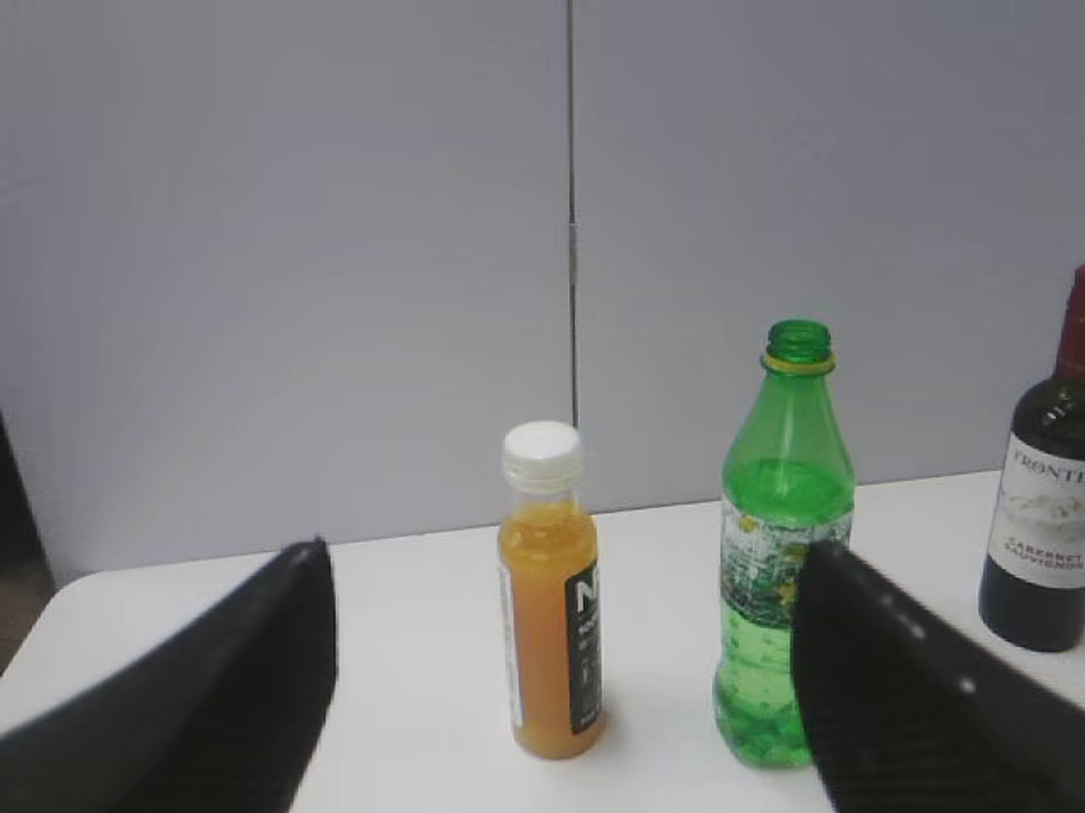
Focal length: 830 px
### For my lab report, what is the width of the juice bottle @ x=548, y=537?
0.045 metres.

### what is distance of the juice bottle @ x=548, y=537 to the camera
0.379 metres.

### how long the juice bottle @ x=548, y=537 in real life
0.173 metres.

